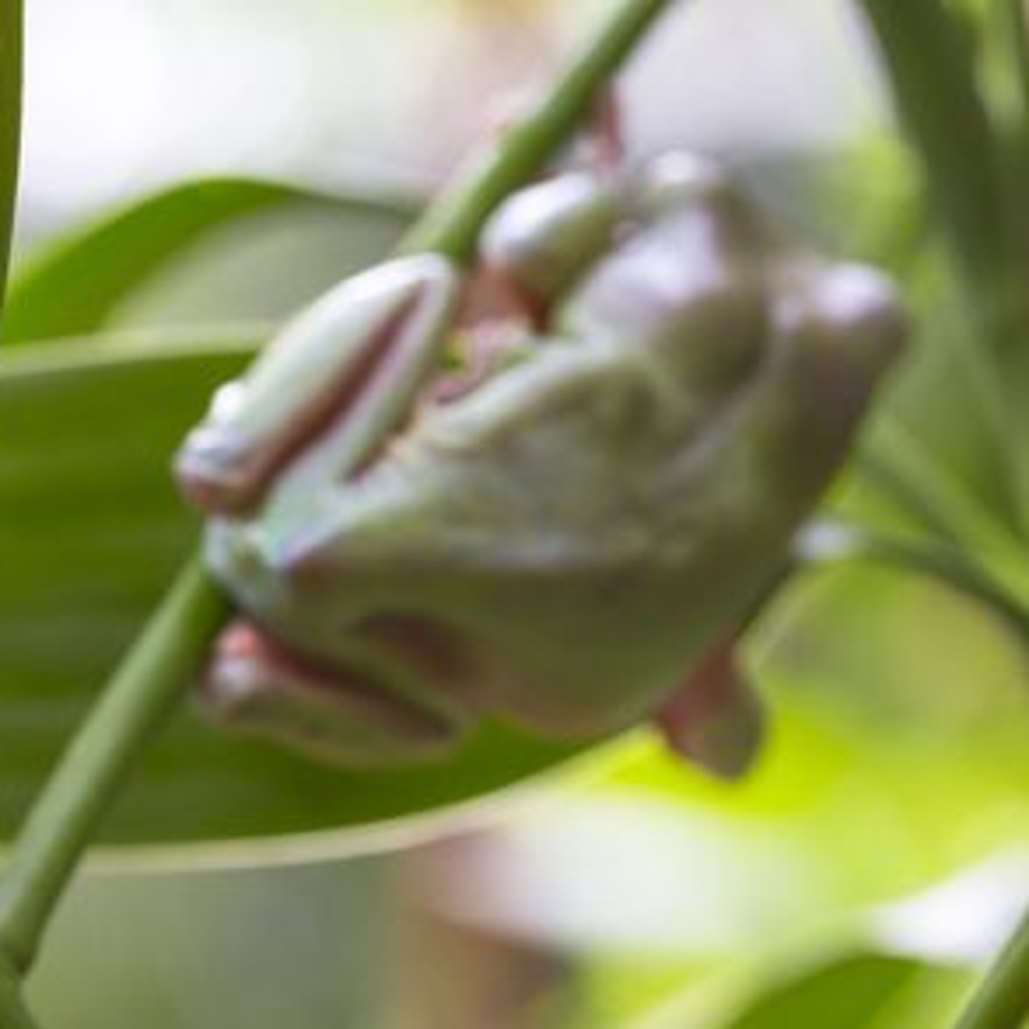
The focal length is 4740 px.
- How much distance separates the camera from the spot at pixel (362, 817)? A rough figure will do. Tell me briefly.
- 454 millimetres, roughly.
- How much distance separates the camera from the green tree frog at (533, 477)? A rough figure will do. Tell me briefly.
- 417 millimetres, roughly.
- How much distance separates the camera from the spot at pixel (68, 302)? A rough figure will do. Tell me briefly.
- 487 millimetres, roughly.
